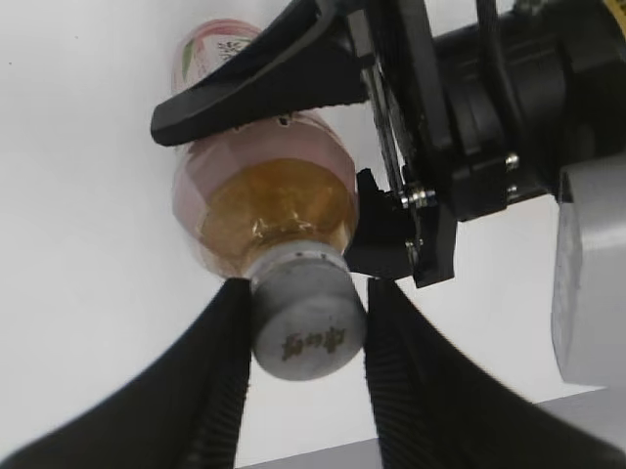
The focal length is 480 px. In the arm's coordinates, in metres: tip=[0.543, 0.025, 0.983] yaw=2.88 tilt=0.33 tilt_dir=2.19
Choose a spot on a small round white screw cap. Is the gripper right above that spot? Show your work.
Small round white screw cap: pixel (304, 328)
Spot straight below the gripper: (310, 317)
Error right in the image ≈ -0.004 m
Error up in the image ≈ 0.007 m (measured in the arm's xy plane; from this camera angle, the point appears below the landing spot)
Image right, in the arm's axes = (cos(yaw), sin(yaw)) = (cos(2.88), sin(2.88)) = (-0.966, 0.259)
Image up, in the arm's axes = (-sin(yaw), cos(yaw)) = (-0.259, -0.966)
Move = error right * image right + error up * image up = -0.004 * (-0.966, 0.259) + 0.007 * (-0.259, -0.966) = (0.002, -0.008) m
Goal = tip + move = (0.543, 0.025) + (0.002, -0.008) = (0.545, 0.017) m
Distance to move = sqrt(0.002^2 + (-0.008)^2) = 0.008 m
Lined up (within 0.02 m)? 0.008 < 0.02, so yes
